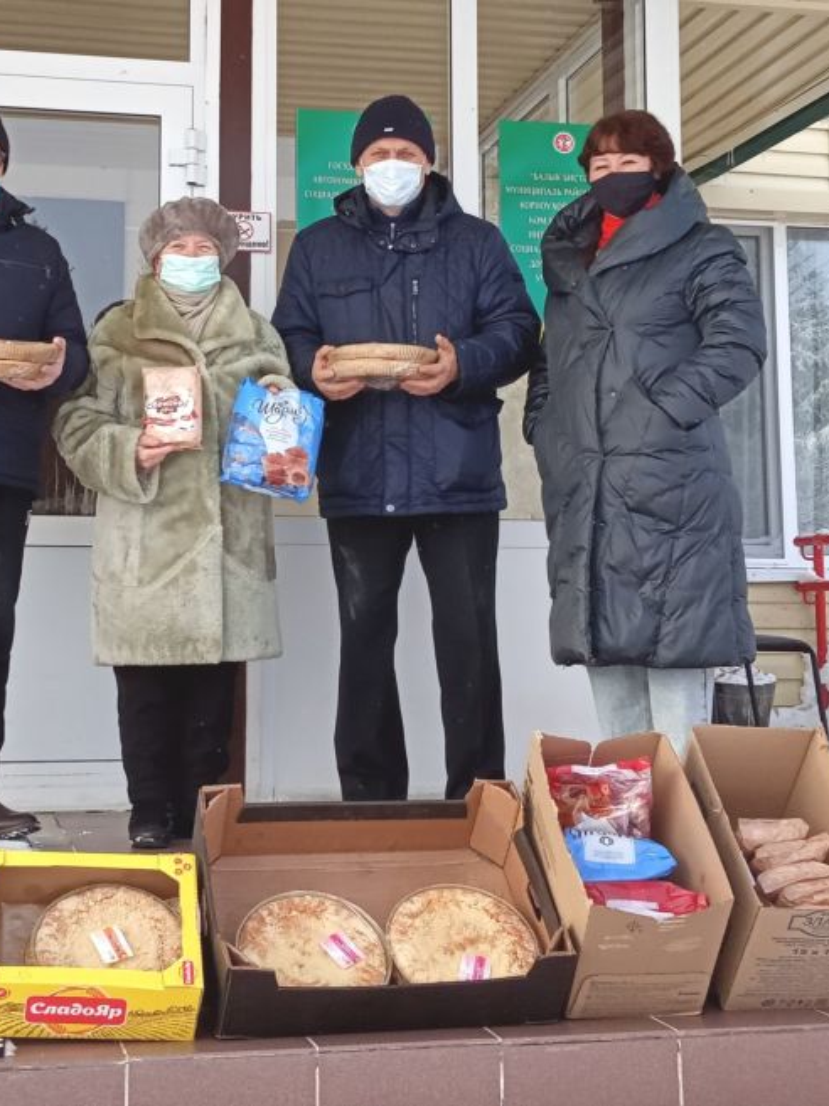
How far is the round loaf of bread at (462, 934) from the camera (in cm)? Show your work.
Endpoints: (385, 939), (535, 931)
True span ~ 27.9 cm
Apparent span = sqrt((535 - 385)**2 + (939 - 931)**2) = 150 px
Focal length ~ 1350 px
Depth = focal length * true span / apparent span = 1350 * 27.9 / 150 = 251.1 cm
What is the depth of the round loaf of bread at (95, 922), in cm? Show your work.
Endpoints: (32, 931), (181, 936)
True span ~ 26.8 cm
Apparent span = sqrt((181 - 32)**2 + (936 - 931)**2) = 149 px
Depth = focal length * true span / apparent span = 1350 * 26.8 / 149 = 242.8 cm
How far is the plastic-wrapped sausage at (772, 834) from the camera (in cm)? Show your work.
Endpoints: (736, 834), (808, 833)
True span ~ 14.1 cm
Apparent span = sqrt((808 - 736)**2 + (834 - 833)**2) = 72 px
Depth = focal length * true span / apparent span = 1350 * 14.1 / 72 = 264.4 cm
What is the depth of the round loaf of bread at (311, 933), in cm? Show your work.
Endpoints: (232, 947), (386, 946)
True span ~ 28.1 cm
Apparent span = sqrt((386 - 232)**2 + (947 - 946)**2) = 154 px
Depth = focal length * true span / apparent span = 1350 * 28.1 / 154 = 246.3 cm
